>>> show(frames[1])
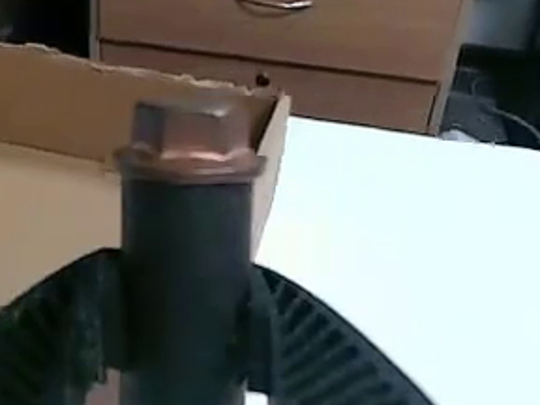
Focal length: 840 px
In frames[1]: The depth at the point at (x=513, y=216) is 38.8 cm.
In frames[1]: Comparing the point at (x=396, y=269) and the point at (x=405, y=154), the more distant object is the point at (x=405, y=154).
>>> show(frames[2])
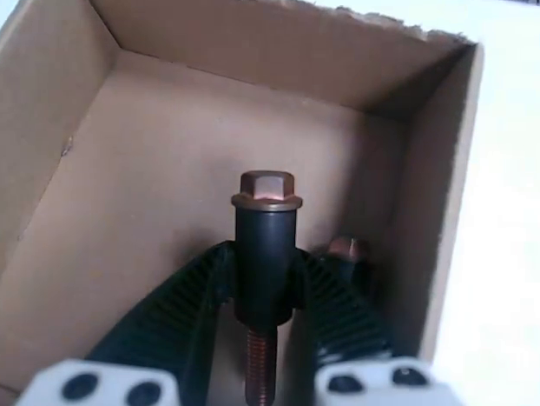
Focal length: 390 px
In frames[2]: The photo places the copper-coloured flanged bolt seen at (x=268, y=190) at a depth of 11.5 cm.
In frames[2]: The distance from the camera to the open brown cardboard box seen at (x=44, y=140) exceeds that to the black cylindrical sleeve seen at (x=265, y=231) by 4.5 cm.
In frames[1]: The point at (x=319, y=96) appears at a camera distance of 122.3 cm.
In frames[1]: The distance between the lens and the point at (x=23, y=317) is 11.3 cm.
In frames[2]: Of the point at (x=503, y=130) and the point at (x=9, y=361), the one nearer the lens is the point at (x=9, y=361).
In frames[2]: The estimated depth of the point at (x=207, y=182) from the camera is 16.1 cm.
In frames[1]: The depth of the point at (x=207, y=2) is 115.7 cm.
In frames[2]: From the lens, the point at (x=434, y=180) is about 11.7 cm away.
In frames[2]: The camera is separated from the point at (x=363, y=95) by 16.1 cm.
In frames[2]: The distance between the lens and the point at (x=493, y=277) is 14.7 cm.
